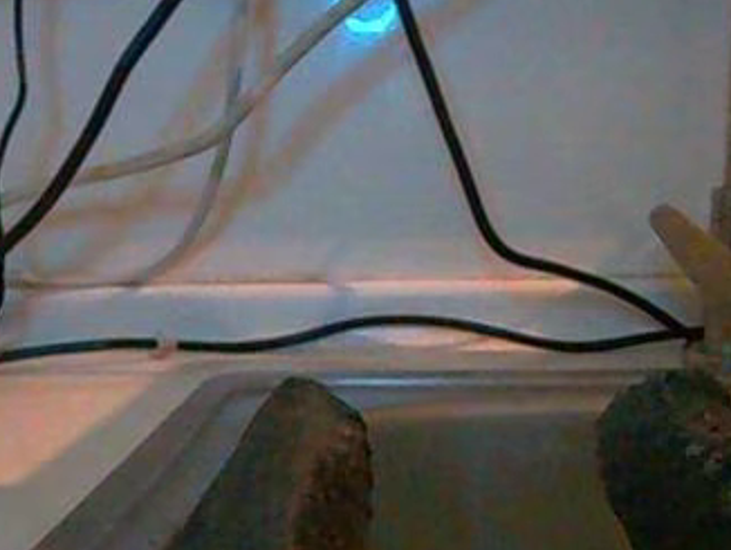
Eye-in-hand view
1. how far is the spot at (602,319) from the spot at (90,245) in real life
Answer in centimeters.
approximately 28.2cm
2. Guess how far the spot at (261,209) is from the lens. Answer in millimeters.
approximately 499mm
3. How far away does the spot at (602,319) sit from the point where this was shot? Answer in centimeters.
approximately 47.5cm
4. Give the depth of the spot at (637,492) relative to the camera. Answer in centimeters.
approximately 9.2cm
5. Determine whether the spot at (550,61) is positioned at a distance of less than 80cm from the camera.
yes
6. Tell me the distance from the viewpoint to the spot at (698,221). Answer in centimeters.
approximately 47.7cm
